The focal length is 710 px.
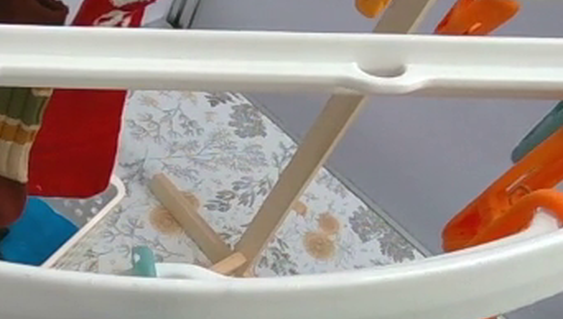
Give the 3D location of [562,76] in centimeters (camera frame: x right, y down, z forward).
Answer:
(6.8, -1.9, 19.4)

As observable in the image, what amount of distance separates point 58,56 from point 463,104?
0.763 meters

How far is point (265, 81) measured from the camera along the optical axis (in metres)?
0.171

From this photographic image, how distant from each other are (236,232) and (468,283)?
2.179ft

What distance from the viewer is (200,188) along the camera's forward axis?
81.3cm

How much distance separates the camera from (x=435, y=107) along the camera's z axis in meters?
0.895

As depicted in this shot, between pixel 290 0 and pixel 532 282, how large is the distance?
841mm

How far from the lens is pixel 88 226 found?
23.89 inches

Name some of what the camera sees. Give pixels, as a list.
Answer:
- hanger [173,308]

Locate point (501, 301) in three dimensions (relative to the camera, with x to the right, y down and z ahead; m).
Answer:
(0.040, 0.027, 0.139)

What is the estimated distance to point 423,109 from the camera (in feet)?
2.963

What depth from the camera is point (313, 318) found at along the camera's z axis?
0.121 metres

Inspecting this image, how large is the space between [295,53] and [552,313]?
32.78 inches

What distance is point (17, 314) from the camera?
10.9 cm

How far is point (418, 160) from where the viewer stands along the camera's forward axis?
0.930 metres
